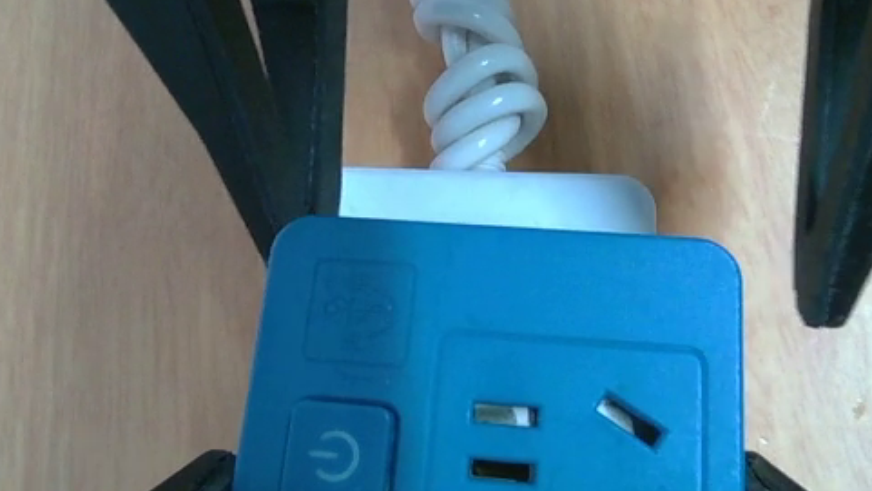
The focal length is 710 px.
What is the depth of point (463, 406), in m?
0.082
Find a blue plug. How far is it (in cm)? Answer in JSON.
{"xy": [490, 486], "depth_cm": 8.0}
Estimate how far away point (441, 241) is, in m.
0.089
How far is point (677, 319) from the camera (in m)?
0.083
